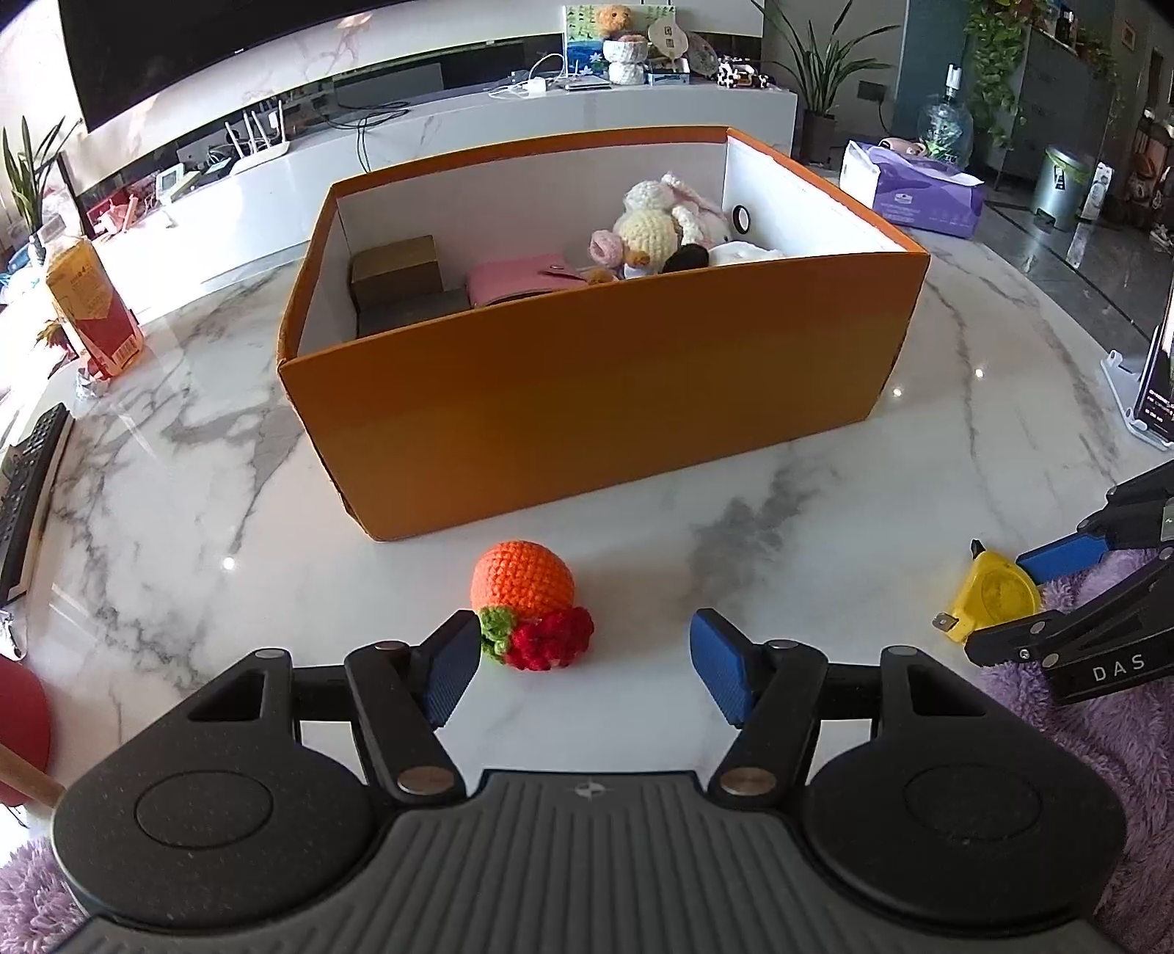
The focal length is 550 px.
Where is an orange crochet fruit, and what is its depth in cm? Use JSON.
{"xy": [519, 574], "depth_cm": 20.2}
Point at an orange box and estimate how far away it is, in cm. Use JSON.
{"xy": [470, 415], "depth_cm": 21.0}
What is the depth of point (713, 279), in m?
0.193
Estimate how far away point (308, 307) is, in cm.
21.1
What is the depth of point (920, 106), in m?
1.700
